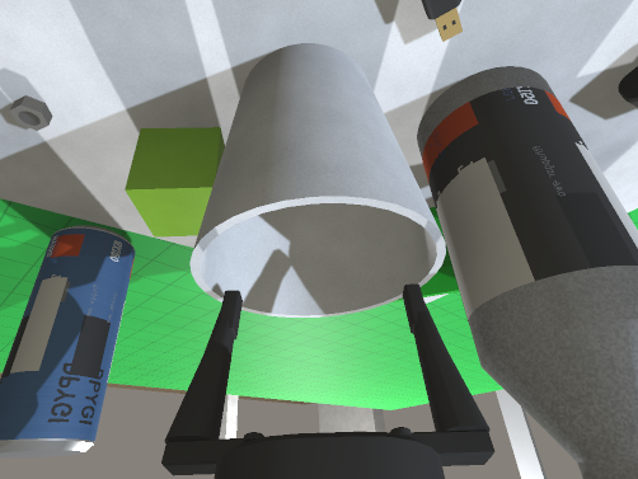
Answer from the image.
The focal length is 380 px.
Q: How far from the camera would you say the cup at [309, 158] is? Use a full sentence.
A: The distance between the lens and the cup at [309, 158] is 109 mm.
Q: Which one is closer to the lens, the bottle at [543, 266] or the nut at [28, 117], in this image? Use a full sentence.
A: Depth-wise, of the bottle at [543, 266] and the nut at [28, 117], the nearer is the bottle.
Q: The block at [174, 177] and the can at [64, 346]: distance? Use a full sentence.
A: The 3D distance between the block at [174, 177] and the can at [64, 346] comes to 122 mm.
Q: Give me the depth of the can at [64, 346]. Use a full sentence.
A: The depth of the can at [64, 346] is 212 mm.
Q: the point at [103, 139] or the point at [357, 64] nearer to camera
Use a full sentence.
A: Of the point at [103, 139] and the point at [357, 64], the camera is closer to the point at [357, 64].
Q: distance from camera to the block at [174, 177]? Use a full sentence.
A: The camera's distance to the block at [174, 177] comes out to 174 mm.
Q: Distance of the cup at [309, 158] relative to the bottle at [543, 266]? Use a full sentence.
A: Taking depth into account, the bottle at [543, 266] and the cup at [309, 158] are 85 mm apart.
Q: Range to the point at [145, 318]? Use a full sentence.
A: The point at [145, 318] is at a depth of 402 mm.
